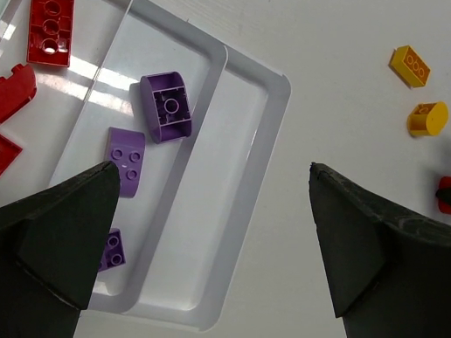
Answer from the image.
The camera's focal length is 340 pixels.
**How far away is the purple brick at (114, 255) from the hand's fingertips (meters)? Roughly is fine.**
0.20 m, roughly.

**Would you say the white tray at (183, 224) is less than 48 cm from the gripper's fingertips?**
Yes

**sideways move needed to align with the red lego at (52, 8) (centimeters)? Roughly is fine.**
Maybe 14 cm to the left.

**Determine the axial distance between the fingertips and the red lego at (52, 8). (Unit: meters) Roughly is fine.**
Still 0.18 m.

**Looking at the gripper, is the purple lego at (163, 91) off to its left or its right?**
I'd say left.

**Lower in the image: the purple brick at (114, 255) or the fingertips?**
The purple brick at (114, 255) is lower in the image.

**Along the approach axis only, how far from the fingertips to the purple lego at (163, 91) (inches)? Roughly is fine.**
About 5 in along the axis.

